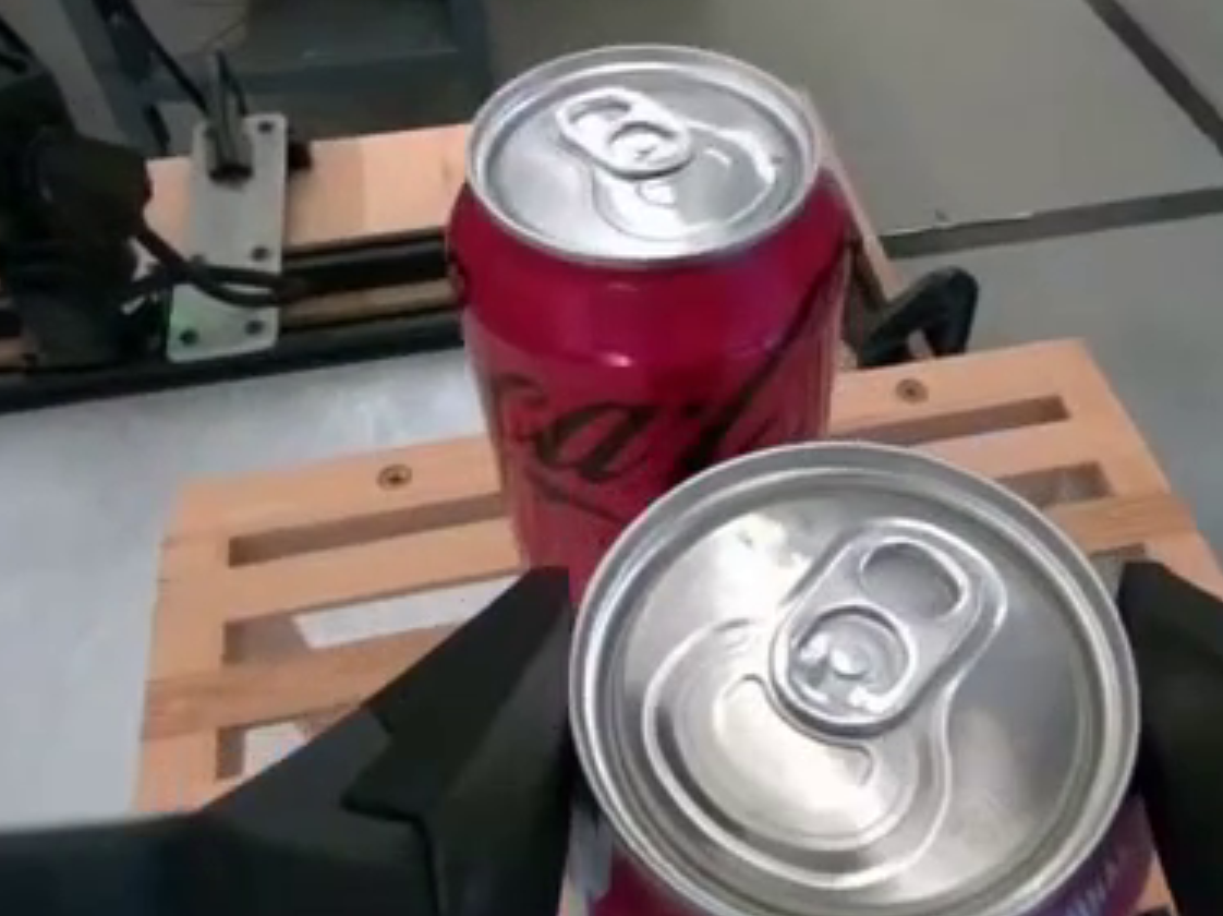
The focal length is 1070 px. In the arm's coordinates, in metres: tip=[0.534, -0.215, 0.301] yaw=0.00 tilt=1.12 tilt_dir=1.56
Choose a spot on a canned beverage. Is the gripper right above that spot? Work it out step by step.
Canned beverage: pixel (864, 839)
Going straight down, the gripper lands at: (851, 637)
Offset right in the picture: about 0.000 m
Offset up in the picture: about -0.023 m
Picture right, in the arm's axes = (cos(yaw), sin(yaw)) = (cos(0.00), sin(0.00)) = (1.000, 0.000)
Picture up, in the arm's axes = (-sin(yaw), cos(yaw)) = (0.000, 1.000)
Move = offset right * picture right + offset up * picture up = 0.000 * (1.000, 0.000) + (-0.023) * (0.000, 1.000) = (0.000, -0.023) m
New position = tip + move = (0.534, -0.215) + (0.000, -0.023) = (0.534, -0.238) m
Distance to move = sqrt(0.000^2 + (-0.023)^2) = 0.023 m
Lined up (within 0.02 m)? 0.023 >= 0.02, so no
